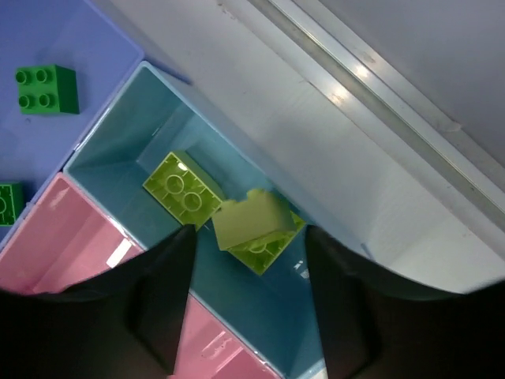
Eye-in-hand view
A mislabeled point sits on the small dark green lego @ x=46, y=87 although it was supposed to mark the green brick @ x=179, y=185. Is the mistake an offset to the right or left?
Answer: Left
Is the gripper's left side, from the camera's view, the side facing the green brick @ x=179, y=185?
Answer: Yes
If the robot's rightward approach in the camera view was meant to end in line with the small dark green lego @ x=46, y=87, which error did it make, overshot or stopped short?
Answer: Overshot
